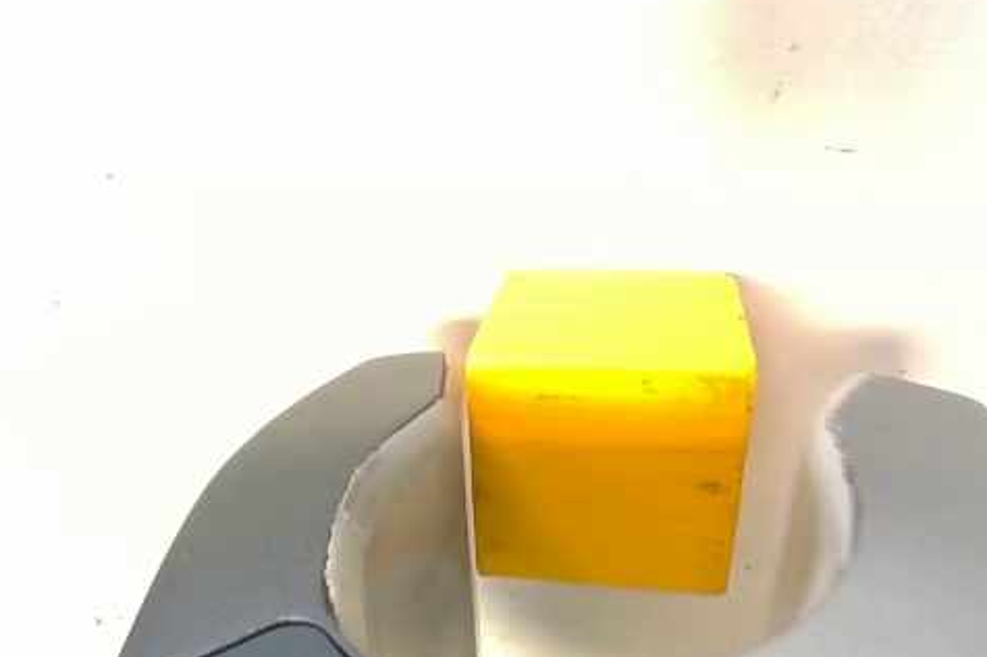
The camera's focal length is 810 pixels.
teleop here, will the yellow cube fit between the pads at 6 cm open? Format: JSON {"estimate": true}
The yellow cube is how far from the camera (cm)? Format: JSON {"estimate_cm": 10.0}
